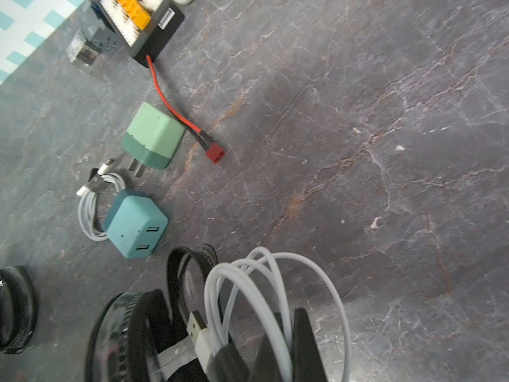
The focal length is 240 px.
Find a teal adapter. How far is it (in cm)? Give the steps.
Position in the image: (136, 222)
Edge pixels: (109, 212), (159, 239)
Size in pixels = sqrt((159 - 109)^2 + (239 - 212)^2) = 57 px
Real size ≈ 4.8 cm
Depth = focal length * real size / size in pixels = 240 * 4.8 / 57 = 20.2 cm
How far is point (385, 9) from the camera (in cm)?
16.8
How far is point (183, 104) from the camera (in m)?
0.23
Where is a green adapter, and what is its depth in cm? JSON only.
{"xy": [154, 133], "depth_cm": 20.5}
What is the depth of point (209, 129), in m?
0.21
